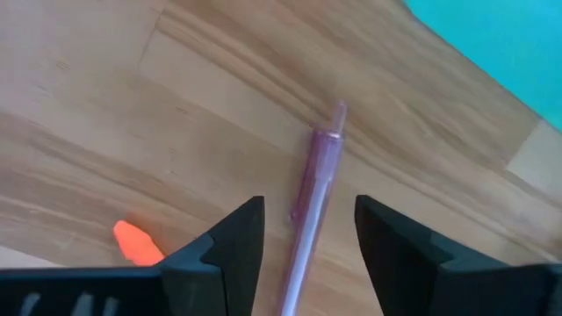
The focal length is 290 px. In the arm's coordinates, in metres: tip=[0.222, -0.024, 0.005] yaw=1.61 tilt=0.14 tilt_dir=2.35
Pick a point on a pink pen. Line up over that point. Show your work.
Pink pen: at (312, 197)
Where the gripper would land: (306, 188)
Error right in the picture ≈ 0.002 m
Error up in the picture ≈ -0.004 m
Picture right, in the arm's axes = (cos(yaw), sin(yaw)) = (cos(1.61), sin(1.61)) = (-0.039, 0.999)
Picture up, in the arm's axes = (-sin(yaw), cos(yaw)) = (-0.999, -0.039)
Move = error right × picture right + error up × picture up = 0.002 × (-0.039, 0.999) + (-0.004) × (-0.999, -0.039) = (0.004, 0.002) m
Goal = tip + move = (0.222, -0.024) + (0.004, 0.002) = (0.226, -0.022) m
Length of the move = √(0.004² + 0.002²) = 0.004 m
Lined up to begin with (within 0.02 m)? 0.004 < 0.02, so yes
